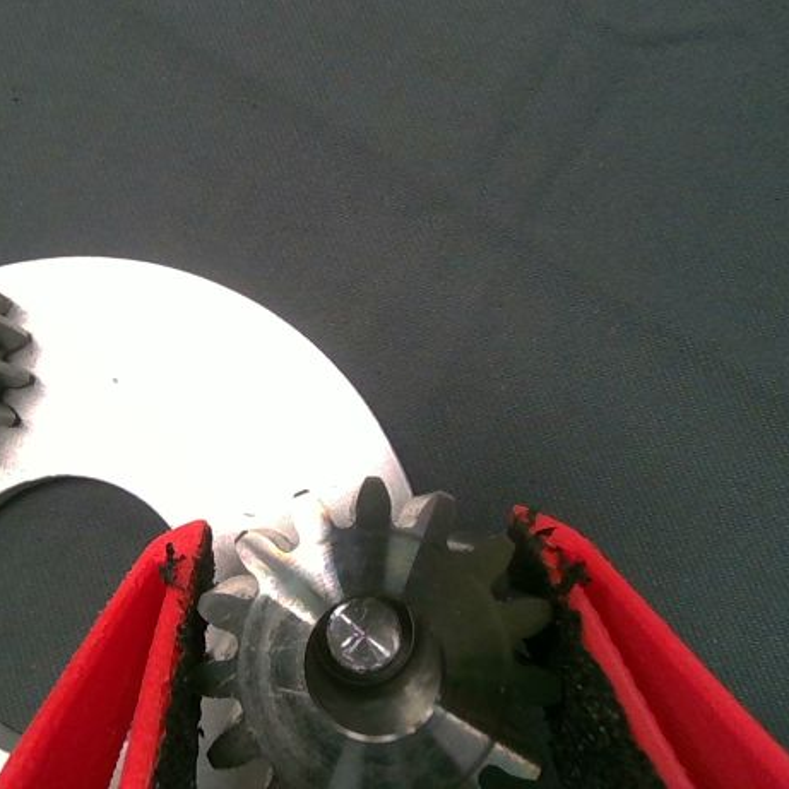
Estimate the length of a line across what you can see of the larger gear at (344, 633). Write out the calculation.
Real span: about 3.7 cm
Edges: (228, 633), (534, 633)
Apparent span = 534 - 228 = 306 px
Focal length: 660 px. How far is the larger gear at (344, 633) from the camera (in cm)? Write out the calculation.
Distance from the camera = focal length * real span / apparent span = 660 * 3.7 / 306 = 8.0 cm
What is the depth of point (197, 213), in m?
0.145
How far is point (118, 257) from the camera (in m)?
0.142
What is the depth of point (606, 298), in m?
0.144
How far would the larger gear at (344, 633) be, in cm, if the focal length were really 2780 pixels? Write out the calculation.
Distance from the camera = focal length * real span / apparent span = 2780 * 3.7 / 306 = 33.6 cm
